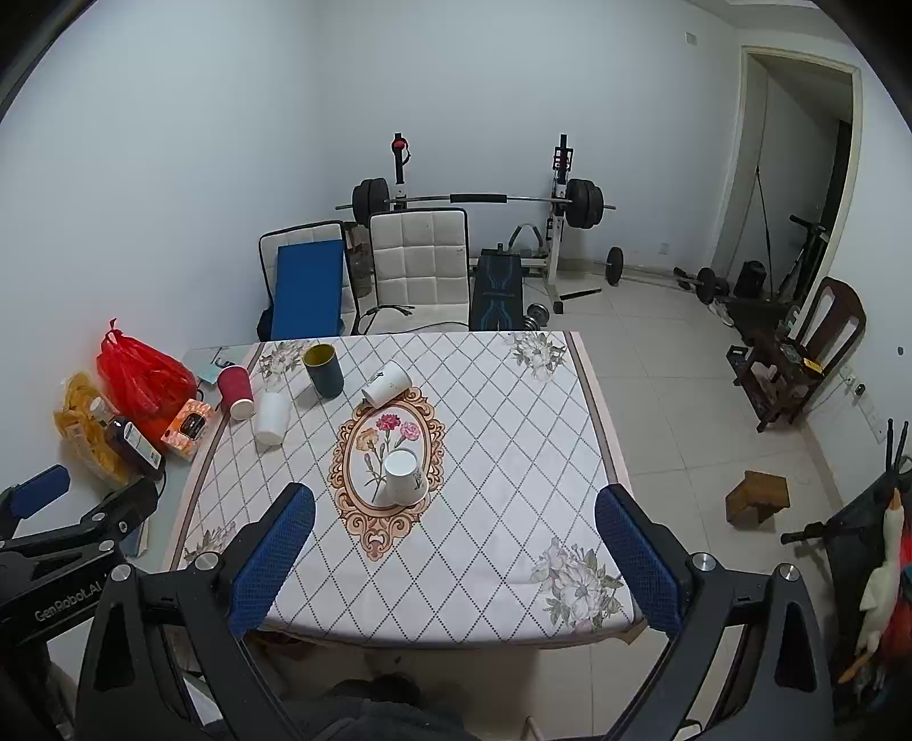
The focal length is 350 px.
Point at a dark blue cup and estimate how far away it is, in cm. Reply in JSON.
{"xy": [323, 369], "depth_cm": 68.0}
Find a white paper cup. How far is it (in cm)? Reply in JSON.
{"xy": [403, 477], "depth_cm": 51.4}
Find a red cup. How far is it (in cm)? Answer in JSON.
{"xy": [236, 393], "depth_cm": 67.8}
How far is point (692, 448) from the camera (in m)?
1.441
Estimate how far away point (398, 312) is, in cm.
147.8
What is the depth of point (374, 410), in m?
0.710
